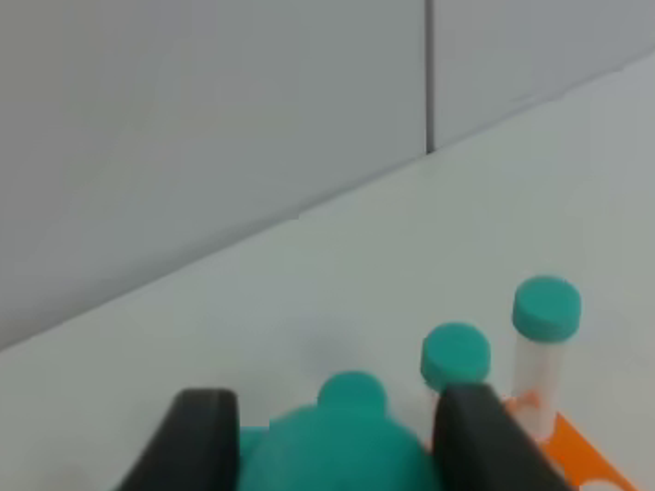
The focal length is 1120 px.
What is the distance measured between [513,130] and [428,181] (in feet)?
0.244

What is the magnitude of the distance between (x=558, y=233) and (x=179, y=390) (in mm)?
211

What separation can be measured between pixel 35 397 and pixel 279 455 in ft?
1.368

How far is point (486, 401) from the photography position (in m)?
0.117

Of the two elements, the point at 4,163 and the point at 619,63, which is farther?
the point at 619,63

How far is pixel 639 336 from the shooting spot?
511 mm

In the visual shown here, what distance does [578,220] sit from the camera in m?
0.585

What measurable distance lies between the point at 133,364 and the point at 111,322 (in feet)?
0.114

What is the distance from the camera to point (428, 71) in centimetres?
59.4

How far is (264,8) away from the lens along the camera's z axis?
0.505 meters

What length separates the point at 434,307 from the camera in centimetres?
53.7

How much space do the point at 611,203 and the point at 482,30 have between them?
0.116 meters

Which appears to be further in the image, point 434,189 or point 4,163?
point 434,189

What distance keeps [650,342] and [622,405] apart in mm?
43

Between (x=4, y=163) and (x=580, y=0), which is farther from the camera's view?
(x=580, y=0)

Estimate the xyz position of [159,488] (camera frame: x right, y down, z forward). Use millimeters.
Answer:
(-15, 21, 98)

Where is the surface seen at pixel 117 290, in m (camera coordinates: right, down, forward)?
(-0.101, 0.022, 0.534)

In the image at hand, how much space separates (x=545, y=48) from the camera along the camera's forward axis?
25.34 inches

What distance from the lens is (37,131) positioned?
46.4 cm

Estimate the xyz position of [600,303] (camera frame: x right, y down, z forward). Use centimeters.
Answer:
(12.8, 2.7, 53.1)

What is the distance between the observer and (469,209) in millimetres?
600
